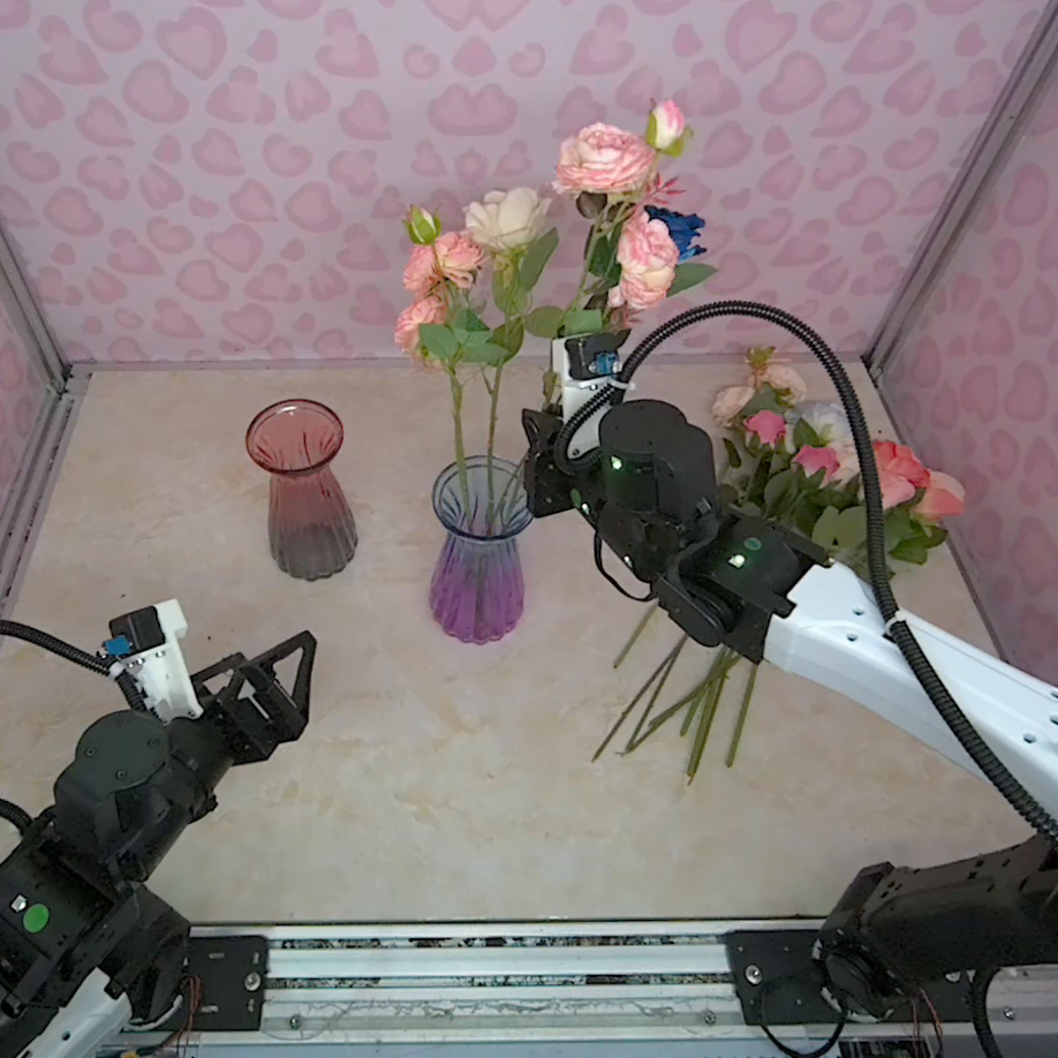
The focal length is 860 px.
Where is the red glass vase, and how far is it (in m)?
(312, 534), 0.939 m
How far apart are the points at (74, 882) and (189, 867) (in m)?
0.270
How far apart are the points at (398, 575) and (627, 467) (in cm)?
51.6
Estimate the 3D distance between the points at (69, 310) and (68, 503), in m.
0.280
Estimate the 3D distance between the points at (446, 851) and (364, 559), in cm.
33.8
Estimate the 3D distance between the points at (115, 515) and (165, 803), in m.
0.573
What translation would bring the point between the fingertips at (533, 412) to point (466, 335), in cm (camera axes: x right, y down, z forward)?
-5.9, -6.7, -0.3
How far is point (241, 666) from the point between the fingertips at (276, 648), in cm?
9.3
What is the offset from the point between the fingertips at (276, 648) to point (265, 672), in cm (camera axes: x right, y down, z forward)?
0.9, -0.5, -9.5
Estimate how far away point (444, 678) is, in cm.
93.8
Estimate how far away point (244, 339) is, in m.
1.234
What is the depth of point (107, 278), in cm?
115.5
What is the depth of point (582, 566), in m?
1.018
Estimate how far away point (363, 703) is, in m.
0.918
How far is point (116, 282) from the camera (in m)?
1.163
